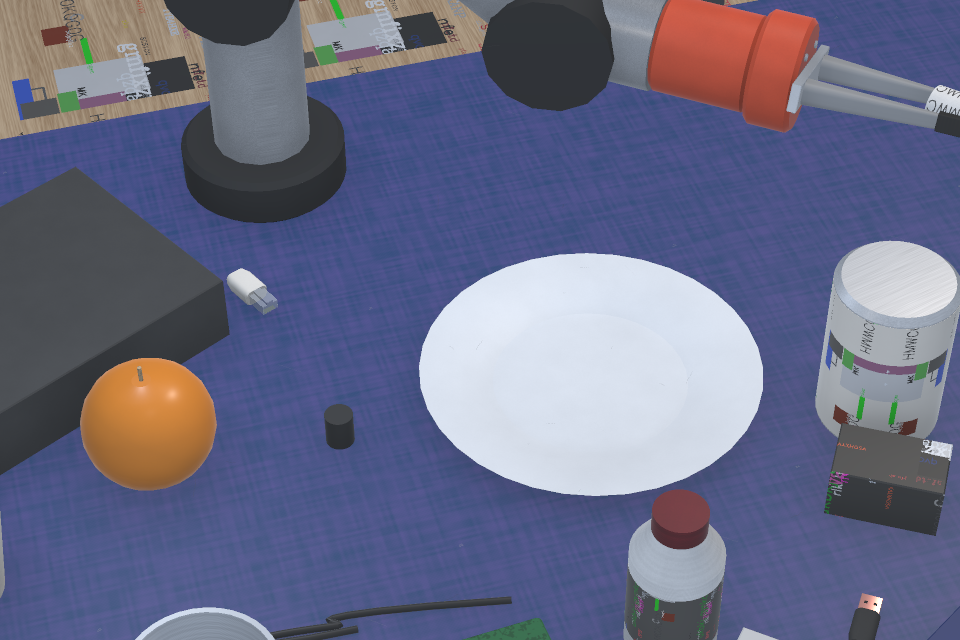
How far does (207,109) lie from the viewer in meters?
1.43

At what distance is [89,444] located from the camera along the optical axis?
1.19 metres

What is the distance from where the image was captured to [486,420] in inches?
49.08

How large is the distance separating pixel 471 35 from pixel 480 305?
187.1 cm

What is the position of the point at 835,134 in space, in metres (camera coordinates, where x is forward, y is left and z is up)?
(1.461, -0.251, 0.131)

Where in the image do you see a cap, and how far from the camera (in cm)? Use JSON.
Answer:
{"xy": [339, 426], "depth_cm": 122.9}

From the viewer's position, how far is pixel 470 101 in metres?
1.49

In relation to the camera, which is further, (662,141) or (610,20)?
(662,141)

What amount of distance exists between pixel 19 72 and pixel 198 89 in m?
0.28

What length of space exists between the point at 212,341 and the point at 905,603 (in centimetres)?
45.8

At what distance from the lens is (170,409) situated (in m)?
1.18

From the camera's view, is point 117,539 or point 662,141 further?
point 662,141

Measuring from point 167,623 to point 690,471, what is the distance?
335 millimetres

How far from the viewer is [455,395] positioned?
1.26 metres

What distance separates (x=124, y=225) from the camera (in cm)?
132.2

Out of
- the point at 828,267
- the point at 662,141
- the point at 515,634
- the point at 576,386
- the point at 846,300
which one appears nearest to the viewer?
the point at 515,634

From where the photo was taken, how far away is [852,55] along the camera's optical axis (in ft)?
5.02

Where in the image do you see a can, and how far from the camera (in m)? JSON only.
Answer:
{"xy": [888, 339], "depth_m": 1.171}

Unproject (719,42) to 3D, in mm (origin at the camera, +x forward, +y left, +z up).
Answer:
(1294, -150, 174)
